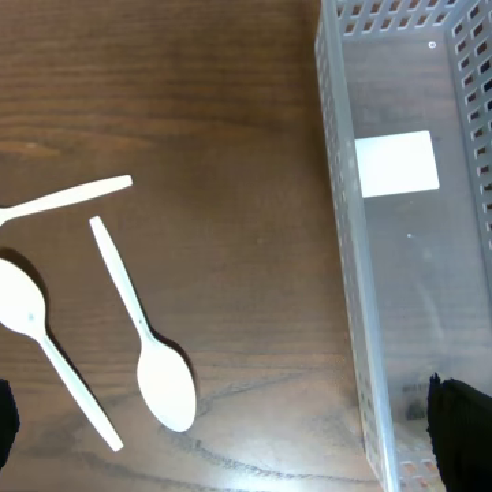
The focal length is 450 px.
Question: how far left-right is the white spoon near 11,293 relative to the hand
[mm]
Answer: 152 millimeters left.

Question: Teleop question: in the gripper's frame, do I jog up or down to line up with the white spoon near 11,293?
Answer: Down.

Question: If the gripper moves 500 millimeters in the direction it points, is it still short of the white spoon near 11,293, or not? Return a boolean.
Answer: False

